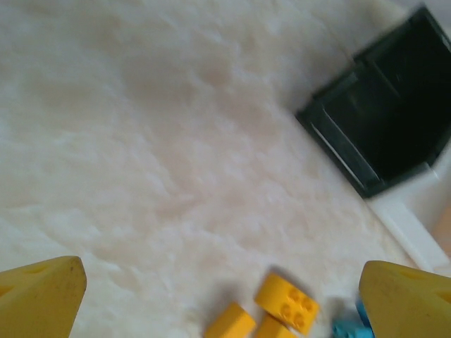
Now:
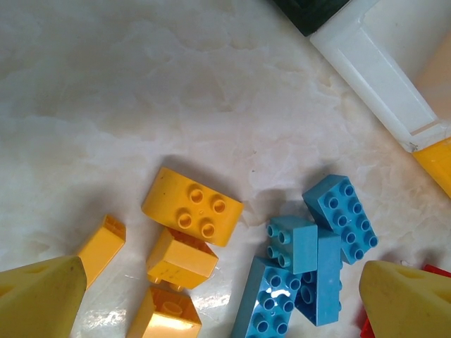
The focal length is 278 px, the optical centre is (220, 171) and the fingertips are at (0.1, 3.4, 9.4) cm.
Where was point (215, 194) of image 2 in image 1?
[306, 298]
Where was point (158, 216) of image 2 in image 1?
[269, 307]
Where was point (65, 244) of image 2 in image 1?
[205, 320]
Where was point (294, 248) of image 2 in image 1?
out of view
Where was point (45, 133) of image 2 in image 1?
[207, 243]
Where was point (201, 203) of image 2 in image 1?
[297, 303]
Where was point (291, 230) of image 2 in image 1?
[353, 331]
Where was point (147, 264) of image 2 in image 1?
out of view
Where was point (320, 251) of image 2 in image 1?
out of view
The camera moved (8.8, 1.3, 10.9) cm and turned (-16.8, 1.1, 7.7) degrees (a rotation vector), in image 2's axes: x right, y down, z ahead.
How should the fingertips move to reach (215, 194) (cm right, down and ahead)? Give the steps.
Same point in image 1: (306, 298)
Lens distortion: small
Corrected for the turn = (306, 298) rotated by (16.8, -1.1, -7.7) degrees = (304, 198)
Parallax in x = 304 − 215 = 89 px
Pixels from centre = 304 − 220 = 84 px
Depth = (focal length × move right − pixels from centre × move ahead) / parallax = (278 × 8.8 − 84 × 10.9) / 89 = (2446.4 − 915.6) / 89 = 1530.8 / 89 = 17.2 cm
Right of the camera = (x − centre x) × depth / focal length = (215 − 220) × 17.2 / 278 = -0.3 cm
Down from the camera = (y − centre y) × depth / focal length = (194 − 171) × 17.2 / 278 = 1.4 cm
From the fingertips = (right, down, depth) − fingertips = (-0.3, 1.4, 17.2) − (0.1, 3.4, 9.4) = (-0.4, -2.0, 7.8) cm
Between the fingers? no
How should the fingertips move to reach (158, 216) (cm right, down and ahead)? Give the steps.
Same point in image 1: (269, 307)
Lens distortion: small
Corrected for the turn = (269, 307) rotated by (16.8, -1.1, -7.7) degrees = (270, 210)
Parallax in x = 270 − 158 = 112 px
Pixels from centre = 270 − 220 = 50 px
Depth = (focal length × move right − pixels from centre × move ahead) / parallax = (278 × 8.8 − 50 × 10.9) / 112 = (2446.4 − 545) / 112 = 1901.4 / 112 = 17.0 cm
Right of the camera = (x − centre x) × depth / focal length = (158 − 220) × 17.0 / 278 = -3.8 cm
Down from the camera = (y − centre y) × depth / focal length = (216 − 171) × 17.0 / 278 = 2.8 cm
From the fingertips = (right, down, depth) − fingertips = (-3.8, 2.8, 17.0) − (0.1, 3.4, 9.4) = (-3.9, -0.6, 7.6) cm
Between the fingers? no
